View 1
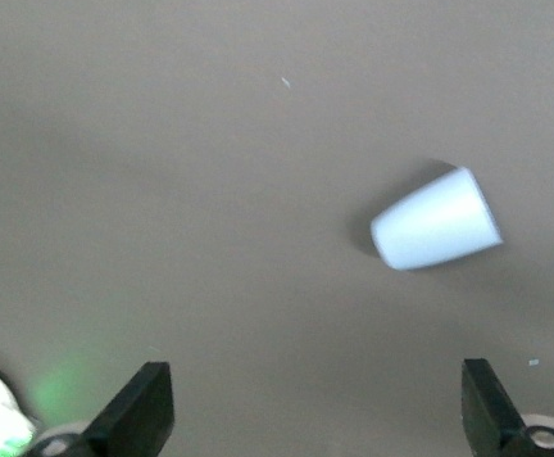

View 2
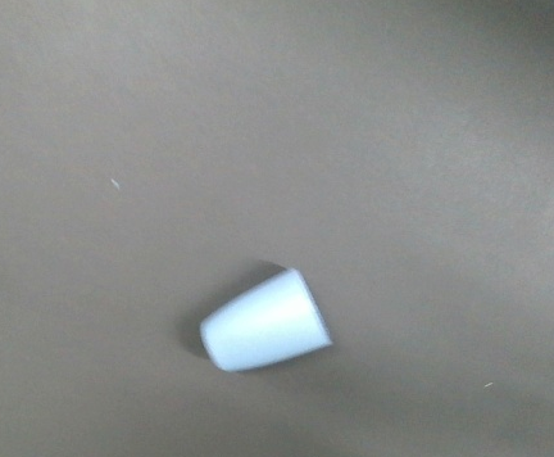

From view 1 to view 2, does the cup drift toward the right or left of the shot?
left
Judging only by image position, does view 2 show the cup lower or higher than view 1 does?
lower
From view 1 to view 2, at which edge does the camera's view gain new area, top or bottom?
top
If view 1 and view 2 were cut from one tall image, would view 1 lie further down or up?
down
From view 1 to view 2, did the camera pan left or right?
right
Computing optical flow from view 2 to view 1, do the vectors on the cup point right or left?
right
